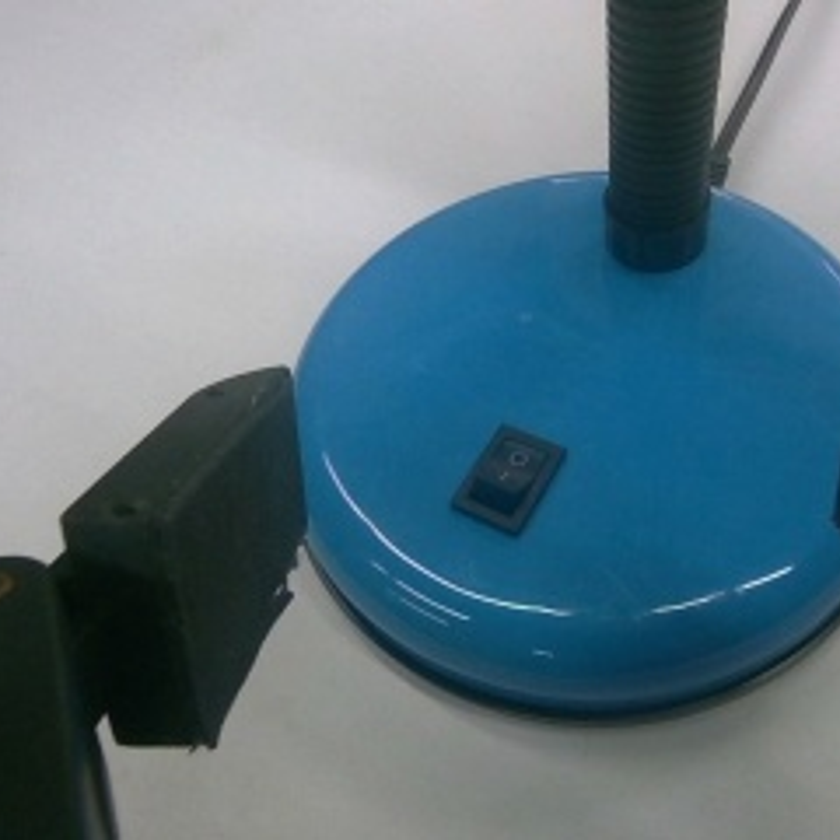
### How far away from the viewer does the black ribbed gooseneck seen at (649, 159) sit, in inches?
6.2 in

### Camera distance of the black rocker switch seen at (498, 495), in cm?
14.8 cm

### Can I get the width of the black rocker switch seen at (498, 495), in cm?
1.5 cm

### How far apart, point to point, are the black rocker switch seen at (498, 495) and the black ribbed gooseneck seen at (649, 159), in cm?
7.6 cm

